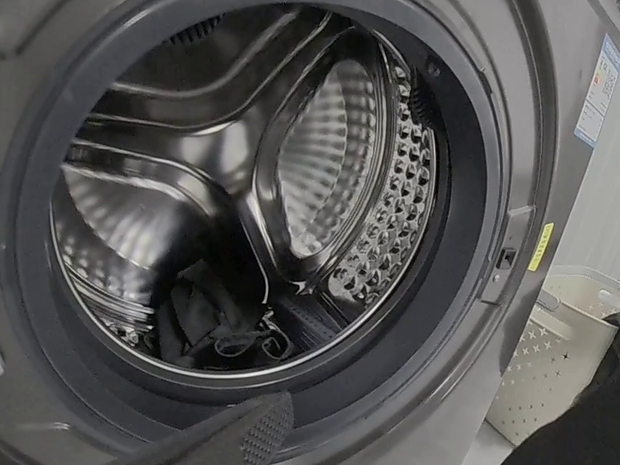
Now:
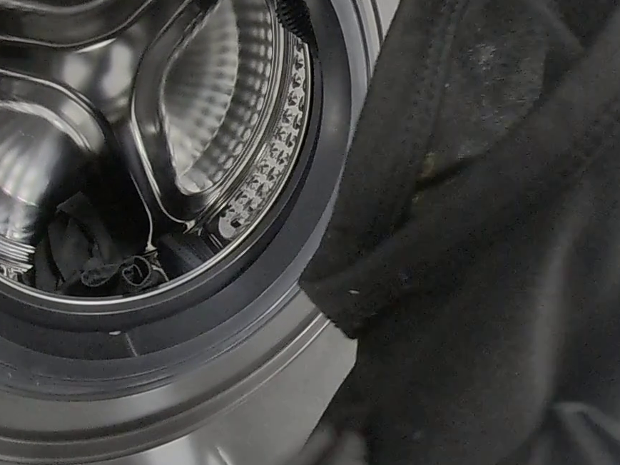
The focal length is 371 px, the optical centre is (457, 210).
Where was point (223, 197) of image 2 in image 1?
[334, 258]
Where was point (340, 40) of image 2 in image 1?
[476, 131]
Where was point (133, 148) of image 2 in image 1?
[251, 217]
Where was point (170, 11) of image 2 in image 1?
[282, 90]
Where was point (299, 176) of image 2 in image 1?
[429, 247]
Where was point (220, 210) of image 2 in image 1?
[332, 271]
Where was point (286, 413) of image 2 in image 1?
out of view
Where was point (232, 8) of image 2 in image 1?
[336, 81]
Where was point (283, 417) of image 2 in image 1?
out of view
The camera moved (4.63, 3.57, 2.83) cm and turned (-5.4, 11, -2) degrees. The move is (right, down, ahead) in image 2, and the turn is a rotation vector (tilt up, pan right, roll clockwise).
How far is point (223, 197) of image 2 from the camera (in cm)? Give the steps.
Match in image 1: (334, 258)
Lens distortion: too large to triangulate
Depth by eye ≈ 50.5 cm
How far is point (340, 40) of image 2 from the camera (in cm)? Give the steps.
Match in image 1: (476, 131)
Lens distortion: too large to triangulate
Depth by eye ≈ 23.7 cm
